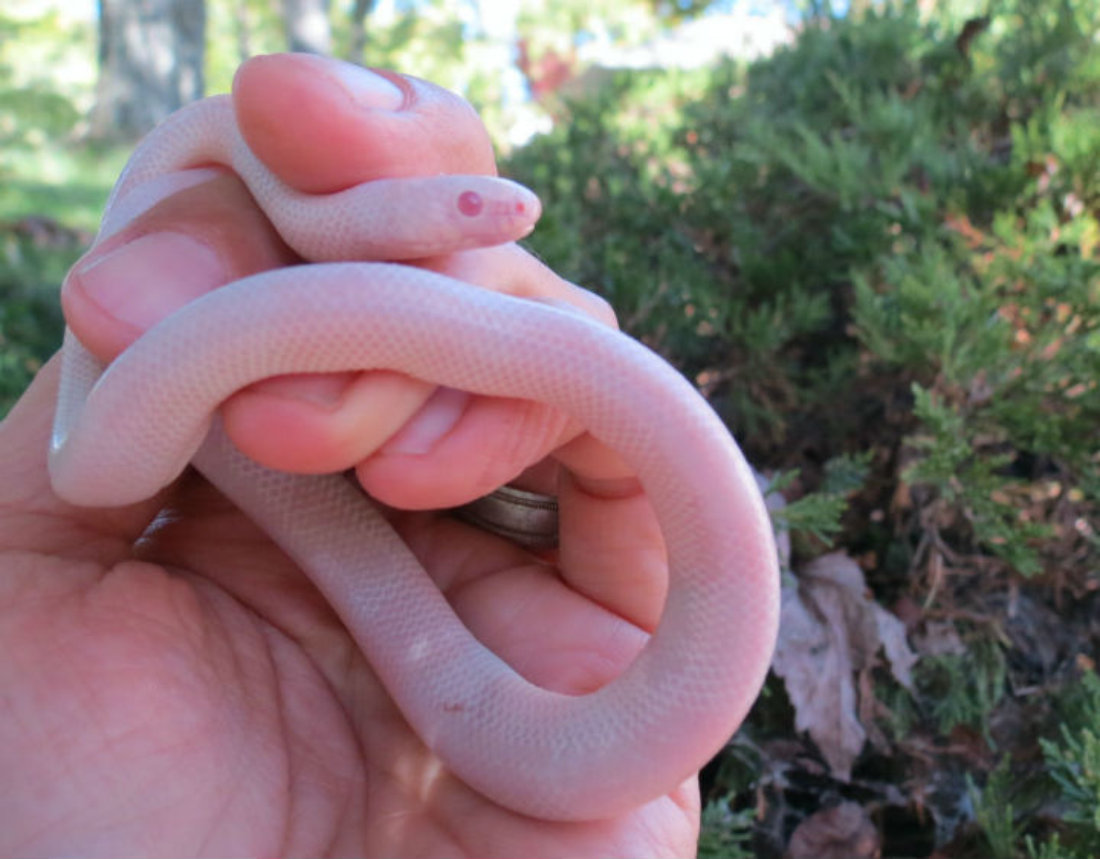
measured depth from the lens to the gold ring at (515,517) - 19 cm
